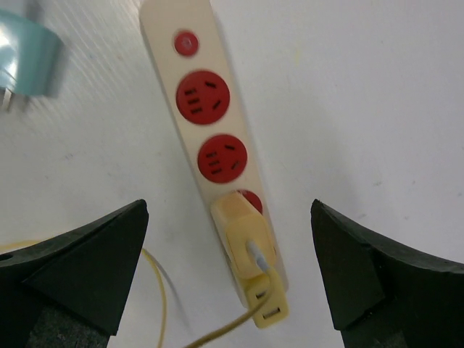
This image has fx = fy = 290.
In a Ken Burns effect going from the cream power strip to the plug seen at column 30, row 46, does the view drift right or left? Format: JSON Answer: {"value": "left"}
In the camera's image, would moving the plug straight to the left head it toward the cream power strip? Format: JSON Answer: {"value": "no"}
